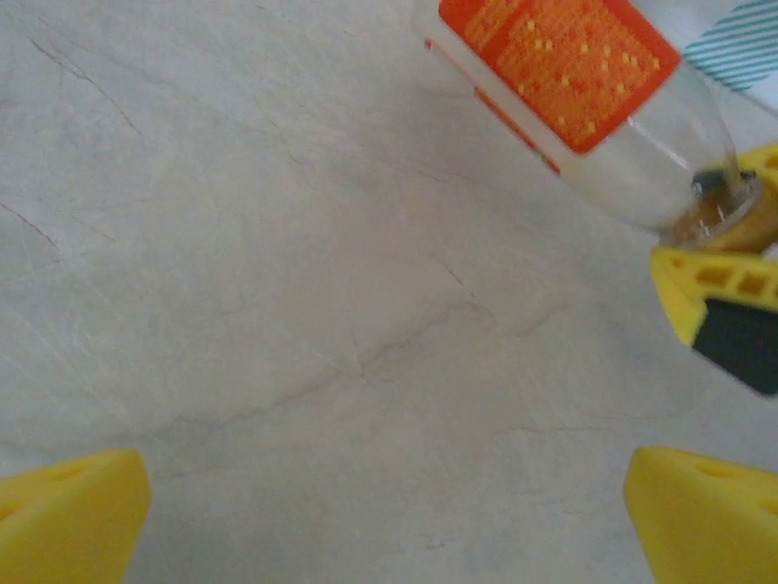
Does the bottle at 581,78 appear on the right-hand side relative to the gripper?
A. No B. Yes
B
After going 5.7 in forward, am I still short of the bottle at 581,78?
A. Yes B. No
B
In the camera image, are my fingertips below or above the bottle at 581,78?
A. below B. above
A
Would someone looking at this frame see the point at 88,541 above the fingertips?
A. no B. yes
A
